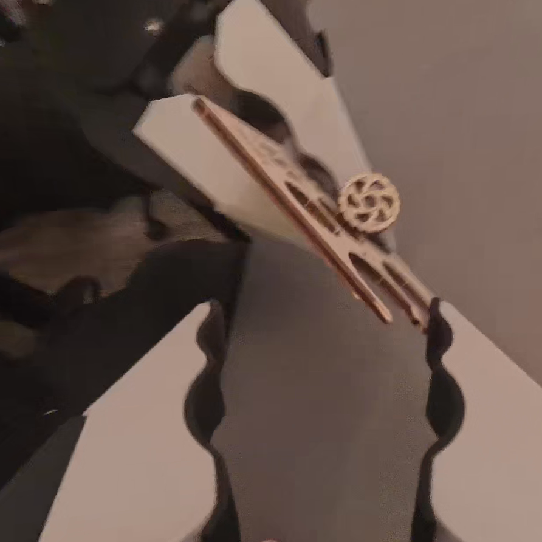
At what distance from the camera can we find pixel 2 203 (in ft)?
1.237

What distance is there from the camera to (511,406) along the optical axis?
8.5 cm

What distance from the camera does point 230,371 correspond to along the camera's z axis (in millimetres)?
321

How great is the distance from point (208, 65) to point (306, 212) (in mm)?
94

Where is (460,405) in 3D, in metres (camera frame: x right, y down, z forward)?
(0.036, 0.026, 0.087)

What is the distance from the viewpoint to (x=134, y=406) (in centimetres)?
9.3

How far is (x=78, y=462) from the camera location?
80 mm

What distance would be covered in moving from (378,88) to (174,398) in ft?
1.088

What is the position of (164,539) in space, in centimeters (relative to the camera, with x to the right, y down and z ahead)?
(-1.5, 3.8, 6.5)

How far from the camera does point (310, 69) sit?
0.604 feet

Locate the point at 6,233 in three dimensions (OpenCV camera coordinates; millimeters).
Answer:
(-1103, -124, 2288)

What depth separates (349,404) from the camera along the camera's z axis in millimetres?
260

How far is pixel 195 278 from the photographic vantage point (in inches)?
16.51

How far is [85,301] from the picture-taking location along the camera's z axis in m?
1.674
